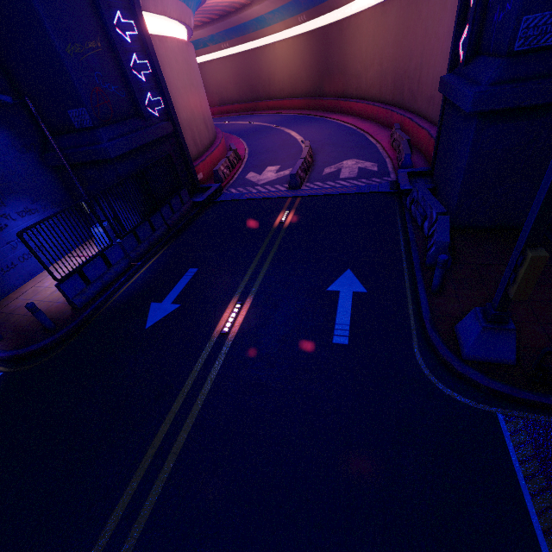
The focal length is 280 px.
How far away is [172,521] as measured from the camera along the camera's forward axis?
174 inches

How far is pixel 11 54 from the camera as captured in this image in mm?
9875

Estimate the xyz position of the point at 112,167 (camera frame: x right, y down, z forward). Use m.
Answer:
(-6.65, -4.41, 11.23)

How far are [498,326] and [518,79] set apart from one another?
19.8 feet

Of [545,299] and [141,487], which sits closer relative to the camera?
[141,487]

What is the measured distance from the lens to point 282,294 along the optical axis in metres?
8.31

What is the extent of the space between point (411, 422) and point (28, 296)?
514 inches

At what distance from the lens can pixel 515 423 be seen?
4691mm

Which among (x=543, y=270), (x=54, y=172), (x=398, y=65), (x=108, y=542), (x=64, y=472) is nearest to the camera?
(x=108, y=542)

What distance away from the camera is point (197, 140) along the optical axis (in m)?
18.5

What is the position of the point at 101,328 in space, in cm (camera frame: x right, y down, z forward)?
(-538, 161, 850)

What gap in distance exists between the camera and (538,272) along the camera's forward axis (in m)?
4.16

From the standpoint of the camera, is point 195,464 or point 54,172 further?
point 54,172

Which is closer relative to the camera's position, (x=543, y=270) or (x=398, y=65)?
(x=543, y=270)

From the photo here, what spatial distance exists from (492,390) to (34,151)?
55.4 ft

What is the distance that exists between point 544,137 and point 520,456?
7606 millimetres

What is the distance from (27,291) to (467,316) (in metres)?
14.5

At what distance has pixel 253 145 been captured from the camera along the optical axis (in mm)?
25297

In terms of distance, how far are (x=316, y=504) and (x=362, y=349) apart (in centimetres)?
308

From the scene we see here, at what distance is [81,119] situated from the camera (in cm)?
1073

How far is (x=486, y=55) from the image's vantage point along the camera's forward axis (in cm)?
777

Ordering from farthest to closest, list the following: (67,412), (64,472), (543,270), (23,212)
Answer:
1. (23,212)
2. (543,270)
3. (67,412)
4. (64,472)

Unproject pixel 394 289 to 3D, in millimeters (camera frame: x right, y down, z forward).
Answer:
(3305, 373, 7691)
